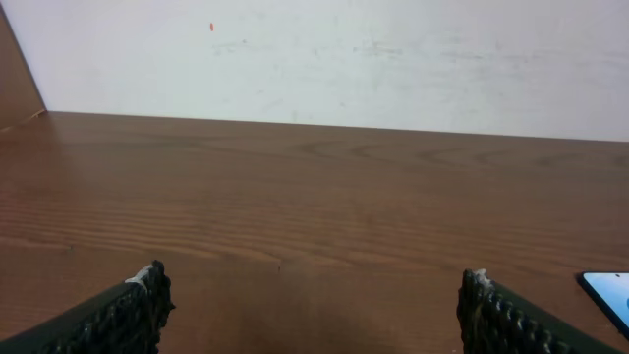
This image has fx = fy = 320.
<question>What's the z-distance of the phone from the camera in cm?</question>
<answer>The phone lies at roughly 29.7cm from the camera.</answer>
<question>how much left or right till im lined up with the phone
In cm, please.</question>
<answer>Measured left/right from the fingertips, the phone sits 27.1cm to the right.</answer>
